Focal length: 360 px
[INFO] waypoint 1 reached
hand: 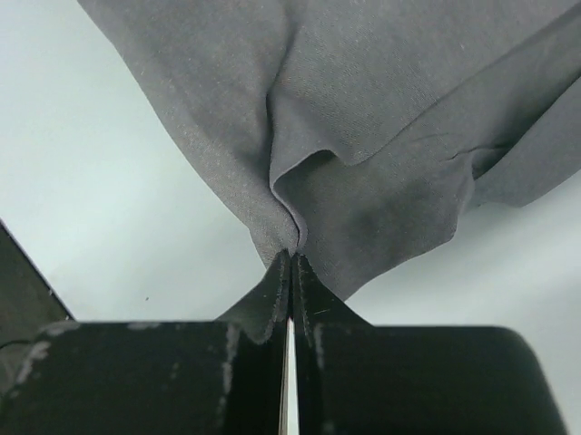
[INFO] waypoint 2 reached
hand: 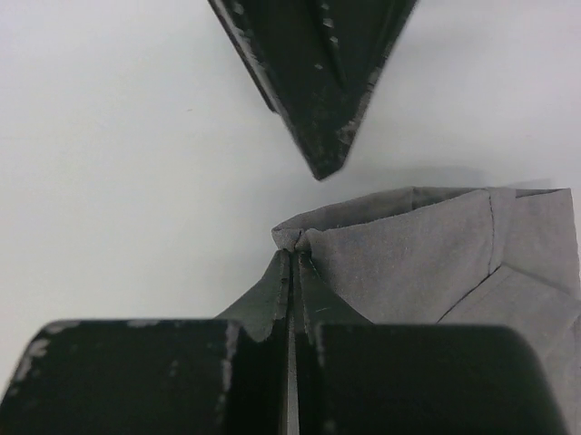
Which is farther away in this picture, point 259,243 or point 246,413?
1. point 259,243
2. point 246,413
1
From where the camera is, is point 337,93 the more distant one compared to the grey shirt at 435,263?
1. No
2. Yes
1
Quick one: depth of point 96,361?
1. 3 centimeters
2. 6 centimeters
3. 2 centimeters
1
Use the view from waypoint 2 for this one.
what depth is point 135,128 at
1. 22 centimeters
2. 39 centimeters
1
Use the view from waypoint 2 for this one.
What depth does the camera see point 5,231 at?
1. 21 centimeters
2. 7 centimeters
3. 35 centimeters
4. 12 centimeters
1
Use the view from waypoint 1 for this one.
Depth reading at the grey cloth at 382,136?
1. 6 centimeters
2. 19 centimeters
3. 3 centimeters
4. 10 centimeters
2
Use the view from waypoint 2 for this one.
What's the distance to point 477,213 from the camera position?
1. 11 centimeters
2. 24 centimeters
2
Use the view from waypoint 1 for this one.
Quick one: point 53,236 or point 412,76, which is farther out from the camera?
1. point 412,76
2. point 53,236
2
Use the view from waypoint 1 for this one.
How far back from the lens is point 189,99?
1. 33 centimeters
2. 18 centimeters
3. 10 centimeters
2
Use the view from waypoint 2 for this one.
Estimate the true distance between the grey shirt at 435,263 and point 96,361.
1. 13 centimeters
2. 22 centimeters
2
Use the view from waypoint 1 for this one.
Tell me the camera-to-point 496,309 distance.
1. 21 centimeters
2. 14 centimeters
1
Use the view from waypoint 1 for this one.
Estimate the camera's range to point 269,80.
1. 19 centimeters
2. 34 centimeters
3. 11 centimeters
1
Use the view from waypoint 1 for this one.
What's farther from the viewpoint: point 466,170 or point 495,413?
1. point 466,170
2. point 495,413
1
